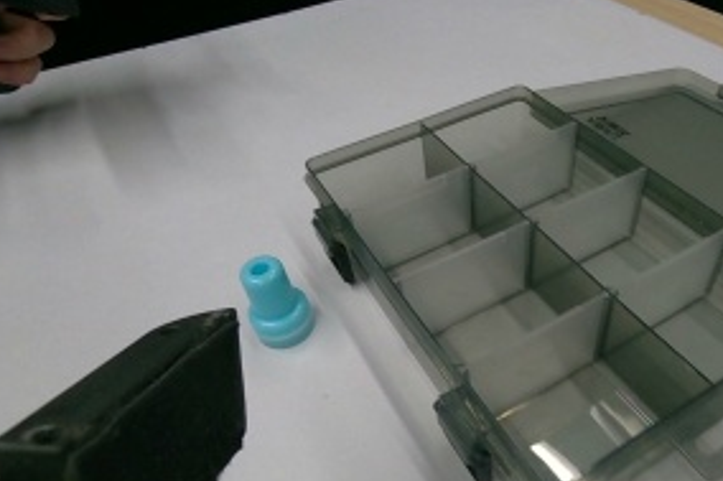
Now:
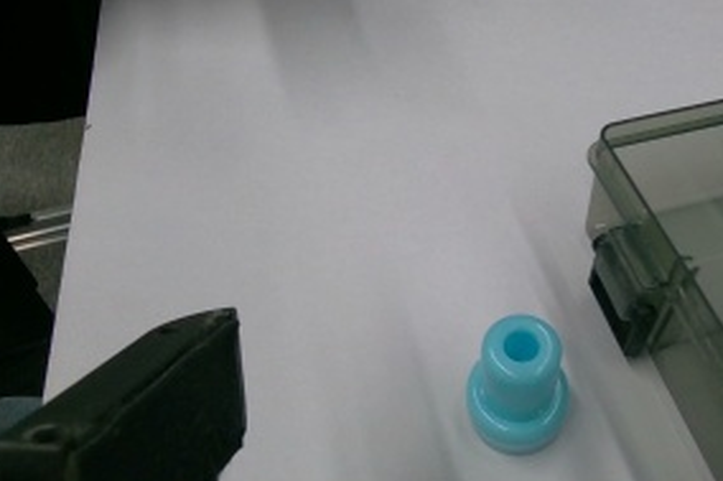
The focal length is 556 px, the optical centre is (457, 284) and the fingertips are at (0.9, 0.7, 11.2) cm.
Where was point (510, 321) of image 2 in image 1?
[256, 260]
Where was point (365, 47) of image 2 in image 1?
[175, 146]
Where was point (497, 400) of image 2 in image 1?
[258, 306]
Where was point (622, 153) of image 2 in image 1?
[321, 177]
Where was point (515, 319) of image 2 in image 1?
[259, 258]
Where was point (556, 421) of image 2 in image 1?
[303, 319]
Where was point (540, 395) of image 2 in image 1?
[283, 298]
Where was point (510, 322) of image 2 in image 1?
[256, 260]
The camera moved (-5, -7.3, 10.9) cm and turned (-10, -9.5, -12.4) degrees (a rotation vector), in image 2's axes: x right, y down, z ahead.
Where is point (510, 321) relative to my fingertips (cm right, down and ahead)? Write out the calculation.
Same point in image 1: (256, 260)
Lens distortion: small
Without the rotation = (256, 260) rotated by (10, 9.5, 12.4) degrees = (370, 132)
Disparity in y = 132 - 321 = -189 px
Pixels from centre = 132 - 284 = -152 px
Depth = (focal length * move down - pixels from centre * move ahead) / disparity = (556 * (-7.3) - (-152) * 10.9) / (-189) = (-4058.8 - (-1656.8)) / (-189) = -2402 / (-189) = 12.7 cm
Right of the camera = (x - centre x) * depth / focal length = (510 - 457) * 12.7 / 556 = 1.2 cm
Down from the camera = (y - centre y) * depth / focal length = (321 - 284) * 12.7 / 556 = 0.8 cm
From the fingertips = (right, down, depth) - fingertips = (1.2, 0.8, 12.7) - (0.9, 0.7, 11.2) = (0.3, 0.1, 1.5) cm
Between the fingers? maybe
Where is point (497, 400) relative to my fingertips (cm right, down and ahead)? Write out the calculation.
Same point in image 1: (258, 306)
Lens distortion: small
Without the rotation = (258, 306) rotated by (10, 9.5, 12.4) degrees = (365, 178)
Disparity in y = 178 - 400 = -222 px
Pixels from centre = 178 - 284 = -106 px
Depth = (focal length * move down - pixels from centre * move ahead) / disparity = (556 * (-7.3) - (-106) * 10.9) / (-222) = (-4058.8 - (-1155.4)) / (-222) = -2903.4 / (-222) = 13.1 cm
Right of the camera = (x - centre x) * depth / focal length = (497 - 457) * 13.1 / 556 = 0.9 cm
Down from the camera = (y - centre y) * depth / focal length = (400 - 284) * 13.1 / 556 = 2.7 cm
From the fingertips = (right, down, depth) - fingertips = (0.9, 2.7, 13.1) - (0.9, 0.7, 11.2) = (0.0, 2.0, 1.9) cm
Between the fingers? no
